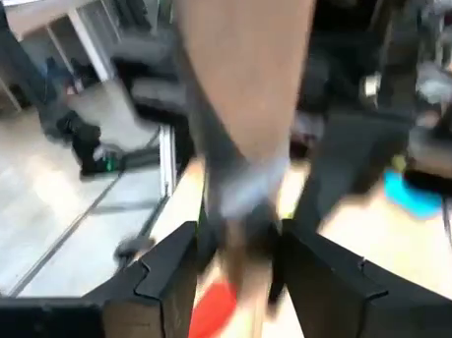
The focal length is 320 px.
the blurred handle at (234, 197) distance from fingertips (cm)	2.6
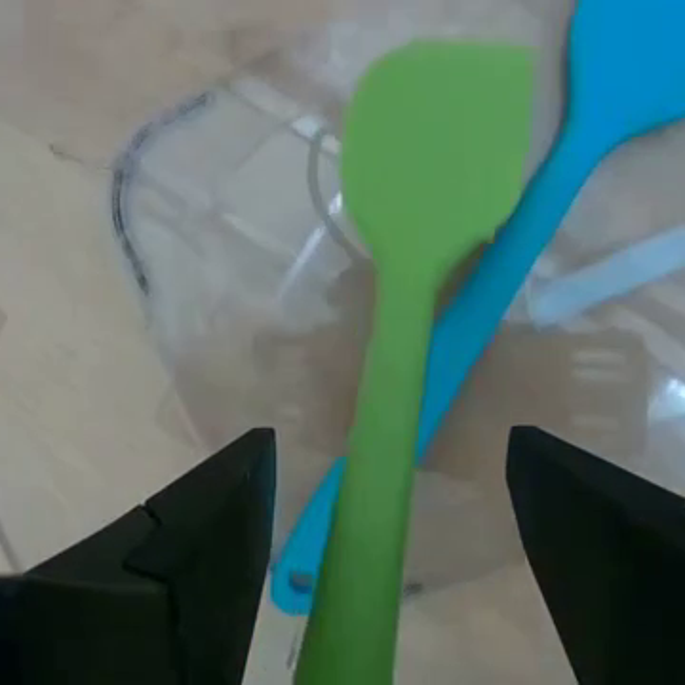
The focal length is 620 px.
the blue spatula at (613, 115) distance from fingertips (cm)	9.5
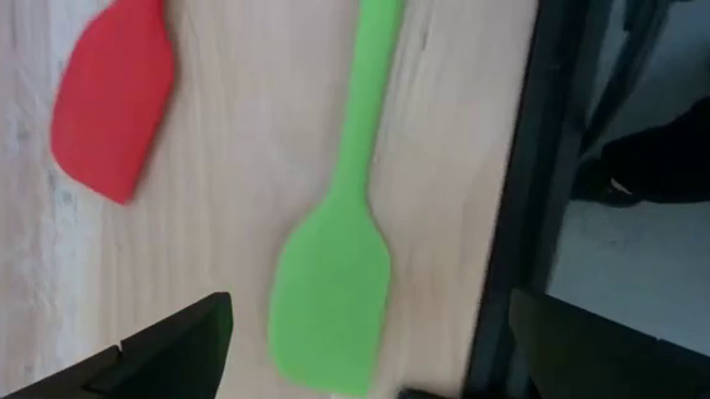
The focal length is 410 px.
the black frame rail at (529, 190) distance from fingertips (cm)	5.6
